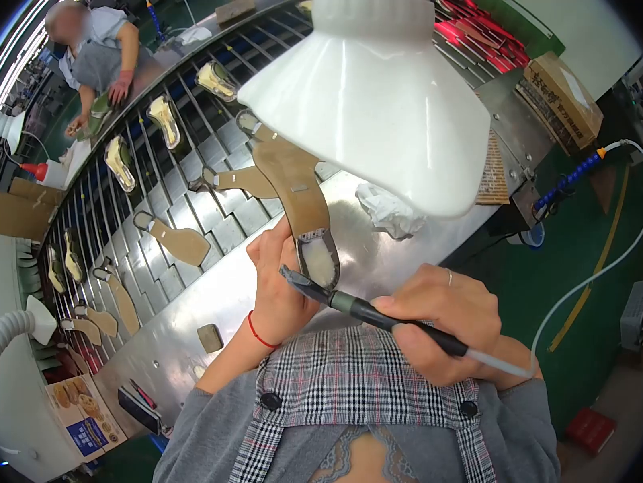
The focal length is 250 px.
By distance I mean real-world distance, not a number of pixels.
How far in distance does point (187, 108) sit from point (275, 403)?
112.2 cm

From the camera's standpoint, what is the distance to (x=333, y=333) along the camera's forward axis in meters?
0.281

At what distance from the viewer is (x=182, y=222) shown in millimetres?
523

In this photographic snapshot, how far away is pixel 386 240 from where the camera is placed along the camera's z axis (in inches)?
16.75

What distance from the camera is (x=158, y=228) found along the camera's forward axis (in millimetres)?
517

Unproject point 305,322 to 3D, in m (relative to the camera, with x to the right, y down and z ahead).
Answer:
(-0.017, 0.083, 0.245)

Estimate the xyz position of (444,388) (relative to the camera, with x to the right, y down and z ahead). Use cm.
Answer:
(11.7, 13.8, 18.3)

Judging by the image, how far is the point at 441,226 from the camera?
0.421 metres

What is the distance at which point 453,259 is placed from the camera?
764mm

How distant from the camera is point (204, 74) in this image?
0.513m

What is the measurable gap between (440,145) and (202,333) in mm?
499

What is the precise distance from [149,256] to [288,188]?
1.734ft

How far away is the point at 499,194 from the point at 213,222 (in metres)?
0.617

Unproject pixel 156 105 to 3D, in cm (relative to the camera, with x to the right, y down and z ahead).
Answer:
(-47.1, -39.5, 51.1)

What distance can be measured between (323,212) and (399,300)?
0.366ft

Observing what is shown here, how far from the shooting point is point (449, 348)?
12.7 cm

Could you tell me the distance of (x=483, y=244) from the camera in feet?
2.252

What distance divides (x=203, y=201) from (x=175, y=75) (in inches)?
23.29
